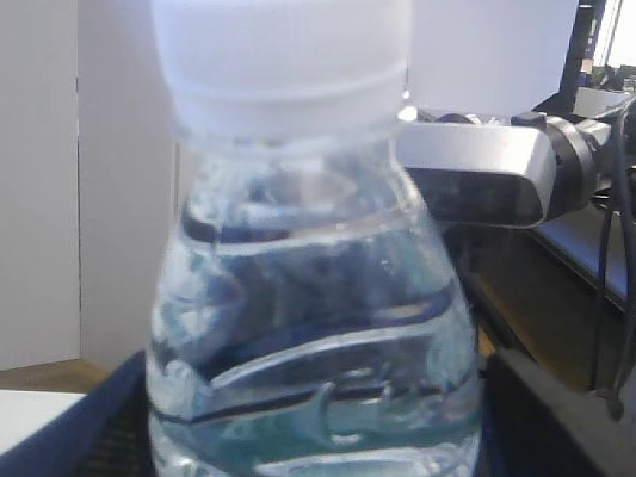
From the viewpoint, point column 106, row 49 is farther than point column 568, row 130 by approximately 4.3 ft.
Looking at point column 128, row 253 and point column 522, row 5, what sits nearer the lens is point column 128, row 253.
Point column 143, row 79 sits 5.3 ft from the camera.
